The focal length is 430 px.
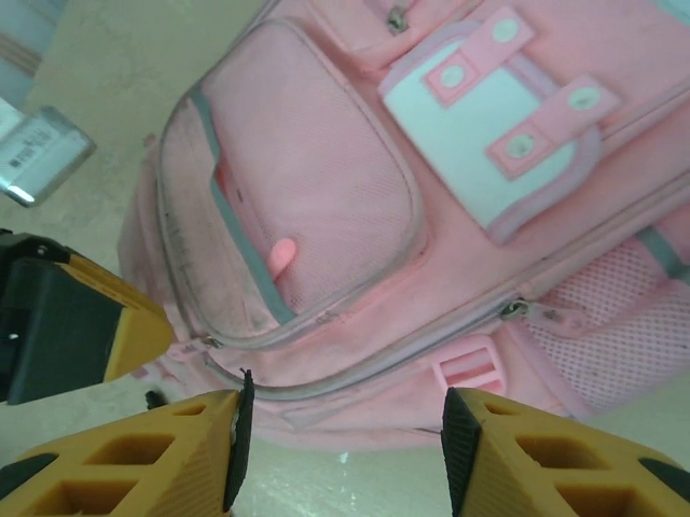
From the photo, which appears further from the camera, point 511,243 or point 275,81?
point 275,81

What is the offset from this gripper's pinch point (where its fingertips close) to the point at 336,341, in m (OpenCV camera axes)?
(-0.004, 0.011, 0.130)

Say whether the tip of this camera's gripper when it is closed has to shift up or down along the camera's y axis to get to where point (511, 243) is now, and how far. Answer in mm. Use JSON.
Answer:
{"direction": "up", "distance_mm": 40}

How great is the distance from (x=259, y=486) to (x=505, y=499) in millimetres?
288

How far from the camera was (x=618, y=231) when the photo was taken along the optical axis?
0.187 metres

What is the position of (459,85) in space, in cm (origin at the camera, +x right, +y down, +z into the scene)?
(6.4, -9.3, 22.9)

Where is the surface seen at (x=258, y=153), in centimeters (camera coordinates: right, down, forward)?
(-5.5, -6.7, 27.8)

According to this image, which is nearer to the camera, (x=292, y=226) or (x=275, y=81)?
(x=292, y=226)

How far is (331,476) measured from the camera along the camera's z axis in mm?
285

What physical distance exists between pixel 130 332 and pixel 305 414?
108mm

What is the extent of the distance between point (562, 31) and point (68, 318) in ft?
0.891

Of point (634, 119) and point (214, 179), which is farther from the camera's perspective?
point (214, 179)

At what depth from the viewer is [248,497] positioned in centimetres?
30.5

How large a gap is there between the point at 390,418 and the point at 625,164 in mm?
174

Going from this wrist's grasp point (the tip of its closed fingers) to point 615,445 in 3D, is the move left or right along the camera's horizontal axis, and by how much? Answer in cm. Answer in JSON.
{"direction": "right", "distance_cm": 4.2}

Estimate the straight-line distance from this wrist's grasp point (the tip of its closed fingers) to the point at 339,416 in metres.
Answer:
0.167

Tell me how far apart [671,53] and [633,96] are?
2.5 cm

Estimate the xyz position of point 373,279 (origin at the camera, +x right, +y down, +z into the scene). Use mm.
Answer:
(16, 12, 217)

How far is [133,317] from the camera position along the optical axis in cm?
19.7

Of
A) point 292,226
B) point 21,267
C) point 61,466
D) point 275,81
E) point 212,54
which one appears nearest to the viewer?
point 61,466

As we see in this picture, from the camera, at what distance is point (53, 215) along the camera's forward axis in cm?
48.4

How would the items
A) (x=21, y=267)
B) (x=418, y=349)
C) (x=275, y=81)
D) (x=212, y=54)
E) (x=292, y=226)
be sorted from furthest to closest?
1. (x=212, y=54)
2. (x=275, y=81)
3. (x=292, y=226)
4. (x=418, y=349)
5. (x=21, y=267)

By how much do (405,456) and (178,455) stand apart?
0.237 metres

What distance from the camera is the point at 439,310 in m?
0.205

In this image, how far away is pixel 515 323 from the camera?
212 millimetres

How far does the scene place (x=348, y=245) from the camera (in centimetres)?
22.8

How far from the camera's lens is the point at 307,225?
24.3 centimetres
